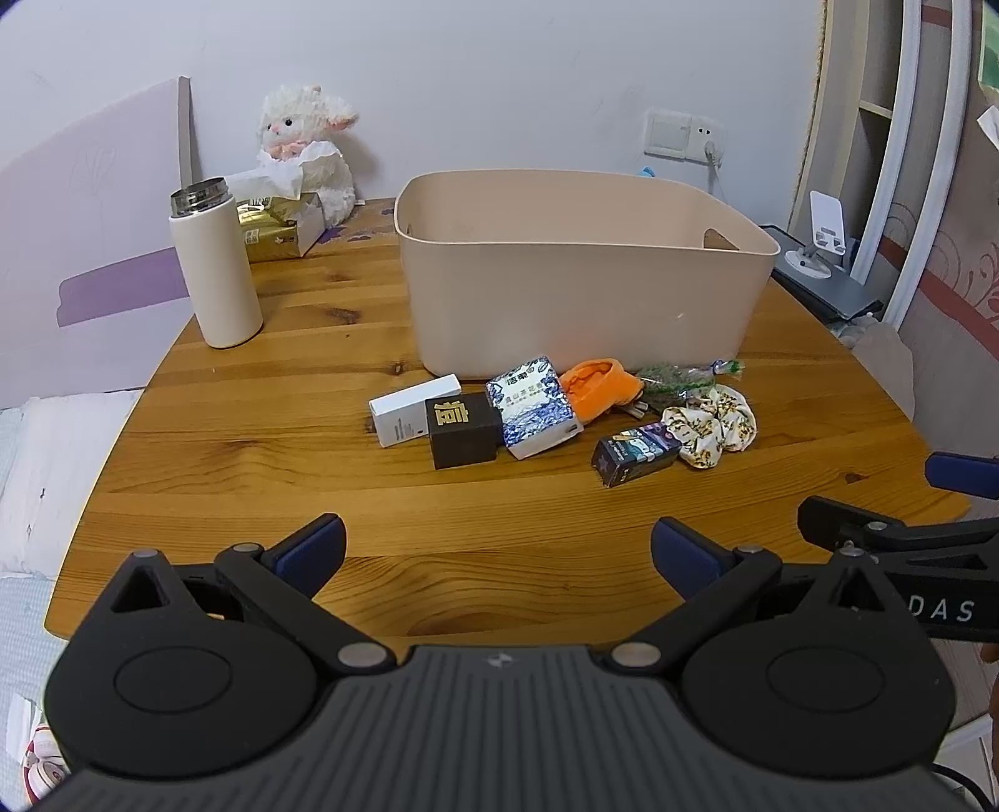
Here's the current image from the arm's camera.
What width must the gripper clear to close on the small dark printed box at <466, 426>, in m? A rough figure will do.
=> About 0.04 m, judging by the image.
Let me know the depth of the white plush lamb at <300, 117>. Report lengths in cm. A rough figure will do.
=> Roughly 51 cm from the viewpoint.
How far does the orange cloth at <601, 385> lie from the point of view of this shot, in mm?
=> 299 mm, roughly.
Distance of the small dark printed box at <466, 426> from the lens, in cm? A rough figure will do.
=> The depth is 27 cm.
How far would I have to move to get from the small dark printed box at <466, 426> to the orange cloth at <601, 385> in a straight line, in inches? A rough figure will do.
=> I'd say 4 in.
